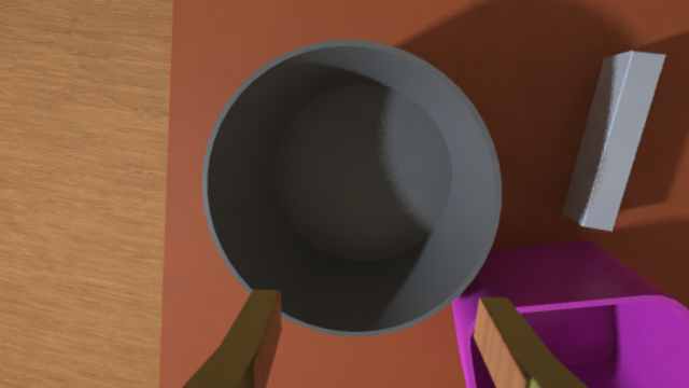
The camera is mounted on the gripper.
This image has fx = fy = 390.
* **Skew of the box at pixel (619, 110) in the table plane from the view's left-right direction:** 82 degrees
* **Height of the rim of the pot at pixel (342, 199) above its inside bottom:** 0.085 m
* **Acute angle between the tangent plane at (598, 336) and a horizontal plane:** 0 degrees
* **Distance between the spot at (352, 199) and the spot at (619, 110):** 0.191 m
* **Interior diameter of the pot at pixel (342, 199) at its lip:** 0.174 m
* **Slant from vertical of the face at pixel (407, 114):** 90 degrees
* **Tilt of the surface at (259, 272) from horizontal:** 81 degrees
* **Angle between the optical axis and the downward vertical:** 15 degrees
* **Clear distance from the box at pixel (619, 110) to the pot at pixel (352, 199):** 0.074 m
